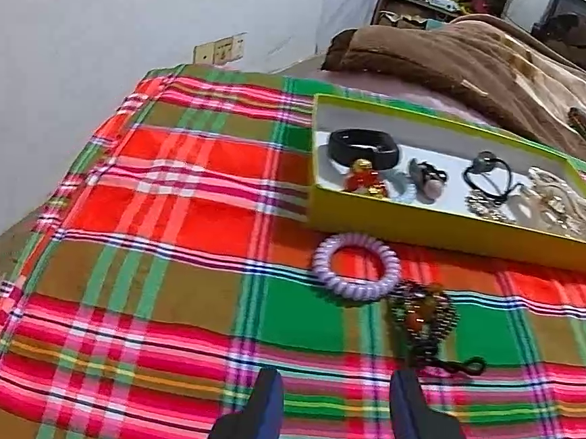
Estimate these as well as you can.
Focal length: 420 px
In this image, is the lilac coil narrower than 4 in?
Yes.
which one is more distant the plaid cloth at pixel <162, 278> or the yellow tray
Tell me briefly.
The farther one is the yellow tray.
